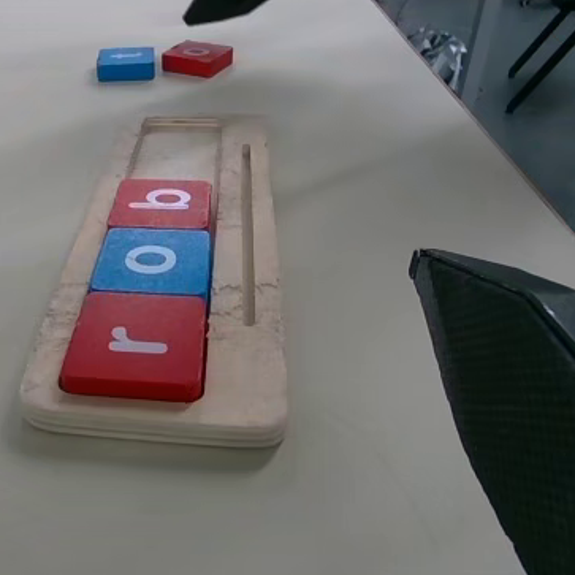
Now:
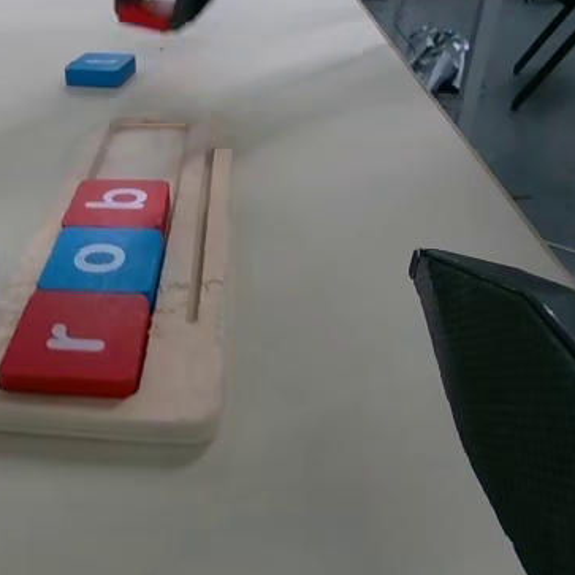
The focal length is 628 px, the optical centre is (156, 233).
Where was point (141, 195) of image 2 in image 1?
[184, 196]
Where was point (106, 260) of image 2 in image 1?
[158, 261]
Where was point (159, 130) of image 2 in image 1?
[191, 129]
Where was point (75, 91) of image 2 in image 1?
[105, 87]
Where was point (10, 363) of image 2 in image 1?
[71, 365]
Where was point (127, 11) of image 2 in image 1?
moved
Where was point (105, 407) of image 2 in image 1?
[172, 411]
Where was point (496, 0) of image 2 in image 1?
[495, 4]
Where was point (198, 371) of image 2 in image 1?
[262, 375]
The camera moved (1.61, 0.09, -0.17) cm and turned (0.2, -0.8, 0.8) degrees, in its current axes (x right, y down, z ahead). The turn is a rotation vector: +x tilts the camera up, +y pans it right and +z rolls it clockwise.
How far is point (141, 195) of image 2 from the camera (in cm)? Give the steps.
In image 1: (184, 196)
Lens distortion: small
Corrected for the turn = (184, 196) rotated by (-0.2, 0.8, -0.8) degrees = (192, 198)
Disparity in x = 192 - 141 = 51 px
Pixels from centre = 192 - 156 = 36 px
Depth = (focal length × move right - pixels from centre × move ahead) / disparity = (628 × 1.61 - 36 × (-0.17)) / 51 = (1011.08 - (-6.12)) / 51 = 1017.2 / 51 = 19.9 cm
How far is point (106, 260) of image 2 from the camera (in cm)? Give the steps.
In image 1: (158, 261)
Lens distortion: small
Corrected for the turn = (158, 261) rotated by (-0.2, 0.8, -0.8) degrees = (167, 263)
Disparity in x = 167 - 106 = 61 px
Pixels from centre = 167 - 156 = 11 px
Depth = (focal length × move right - pixels from centre × move ahead) / disparity = (628 × 1.61 - 11 × (-0.17)) / 61 = (1011.08 - (-1.87)) / 61 = 1012.95 / 61 = 16.6 cm
